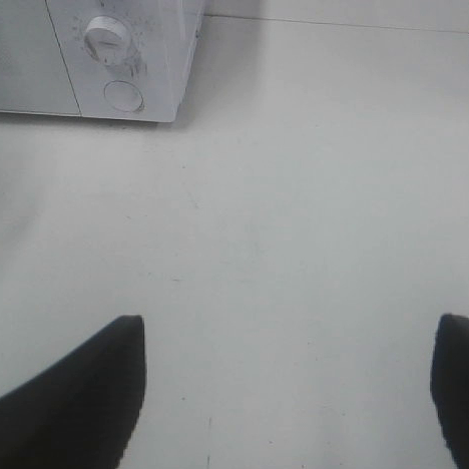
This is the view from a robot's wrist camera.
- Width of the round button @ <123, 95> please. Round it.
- 4 centimeters
